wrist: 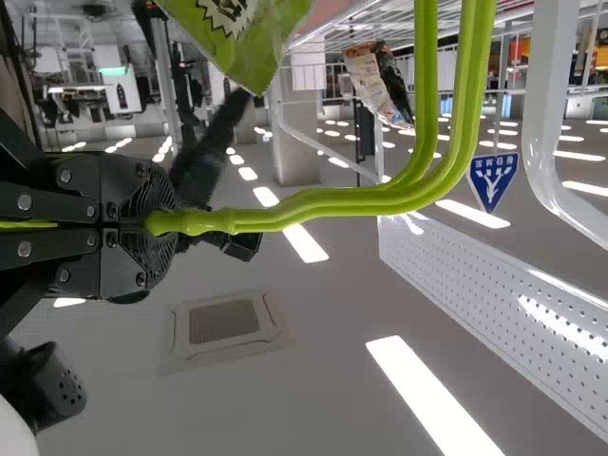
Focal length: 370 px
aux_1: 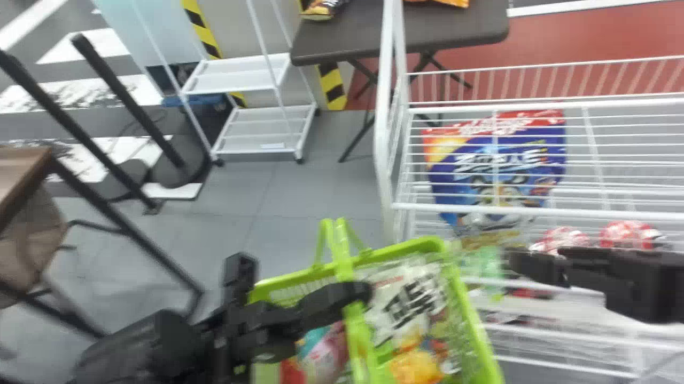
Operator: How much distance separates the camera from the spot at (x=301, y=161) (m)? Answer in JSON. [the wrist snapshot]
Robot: {"result_m": 6.01}
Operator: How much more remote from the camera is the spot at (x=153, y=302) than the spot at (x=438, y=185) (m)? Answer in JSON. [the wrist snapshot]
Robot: {"result_m": 2.82}
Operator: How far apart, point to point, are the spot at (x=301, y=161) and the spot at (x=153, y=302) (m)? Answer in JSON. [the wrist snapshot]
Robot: {"result_m": 3.65}
